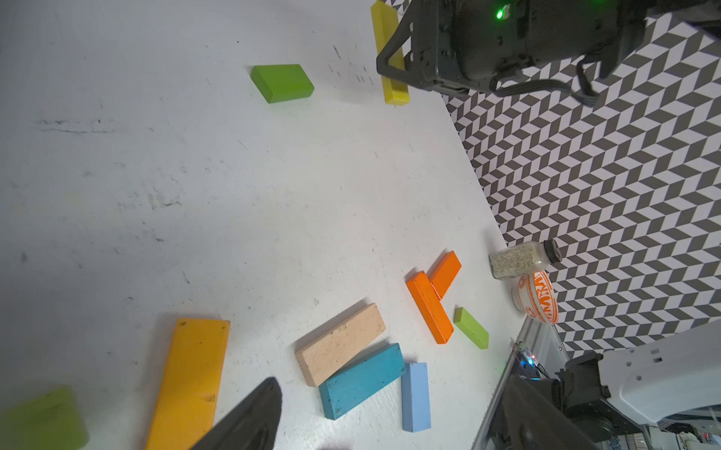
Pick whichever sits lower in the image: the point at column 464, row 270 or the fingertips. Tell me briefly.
The fingertips are lower in the image.
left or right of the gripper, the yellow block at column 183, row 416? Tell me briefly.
Going by the photo, left.
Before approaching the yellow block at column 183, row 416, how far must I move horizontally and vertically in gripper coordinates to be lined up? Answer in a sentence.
The gripper should go 11.5 cm left and 6.4 cm down.
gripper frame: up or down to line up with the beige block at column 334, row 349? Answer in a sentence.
To aim directly at the beige block at column 334, row 349, the end effector must shift, in its own frame, down.
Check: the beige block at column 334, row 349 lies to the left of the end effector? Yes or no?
yes
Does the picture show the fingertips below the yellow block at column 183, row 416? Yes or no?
No.
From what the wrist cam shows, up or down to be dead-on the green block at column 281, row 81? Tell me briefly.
Up.
